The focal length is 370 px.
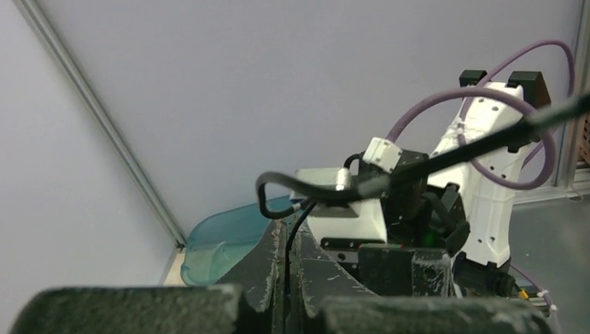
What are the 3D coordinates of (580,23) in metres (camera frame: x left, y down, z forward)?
(-0.515, -0.259, 0.675)

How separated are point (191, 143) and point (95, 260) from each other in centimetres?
34.6

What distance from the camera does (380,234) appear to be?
0.899 feet

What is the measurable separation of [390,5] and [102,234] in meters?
0.791

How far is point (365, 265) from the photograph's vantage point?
0.257 meters

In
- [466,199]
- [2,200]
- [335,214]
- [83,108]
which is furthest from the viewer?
[83,108]

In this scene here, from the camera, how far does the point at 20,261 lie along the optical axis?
64.9cm

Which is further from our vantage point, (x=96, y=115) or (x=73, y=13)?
(x=96, y=115)

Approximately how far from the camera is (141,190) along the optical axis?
0.997 m

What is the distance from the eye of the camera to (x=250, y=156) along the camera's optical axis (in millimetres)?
928

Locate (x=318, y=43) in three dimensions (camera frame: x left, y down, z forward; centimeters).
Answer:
(-4.8, -24.9, 75.5)

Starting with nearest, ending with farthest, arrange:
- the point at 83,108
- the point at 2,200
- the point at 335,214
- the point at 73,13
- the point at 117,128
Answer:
the point at 335,214 → the point at 2,200 → the point at 73,13 → the point at 83,108 → the point at 117,128

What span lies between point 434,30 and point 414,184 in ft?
1.680

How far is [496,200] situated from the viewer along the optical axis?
54.4cm

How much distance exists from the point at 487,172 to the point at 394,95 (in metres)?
0.366

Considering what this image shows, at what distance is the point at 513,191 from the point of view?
1.782ft

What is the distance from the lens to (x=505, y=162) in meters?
0.518

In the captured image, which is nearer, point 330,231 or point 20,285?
point 330,231

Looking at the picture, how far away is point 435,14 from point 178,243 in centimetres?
90.5

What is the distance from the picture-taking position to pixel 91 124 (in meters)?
0.871

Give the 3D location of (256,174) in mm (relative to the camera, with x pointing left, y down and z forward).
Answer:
(101, 20, 959)

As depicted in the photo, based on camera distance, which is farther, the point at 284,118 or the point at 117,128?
the point at 117,128

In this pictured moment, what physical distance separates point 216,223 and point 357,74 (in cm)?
55.2
